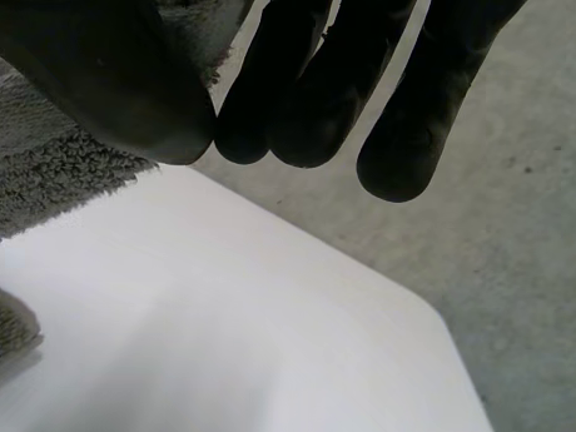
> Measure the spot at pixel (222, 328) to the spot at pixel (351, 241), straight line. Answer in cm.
33.1
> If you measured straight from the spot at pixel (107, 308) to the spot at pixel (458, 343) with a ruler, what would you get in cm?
53.4
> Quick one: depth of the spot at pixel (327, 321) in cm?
47.9
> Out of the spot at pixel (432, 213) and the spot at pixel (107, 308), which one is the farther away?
spot at pixel (432, 213)
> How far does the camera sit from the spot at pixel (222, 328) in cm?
37.9
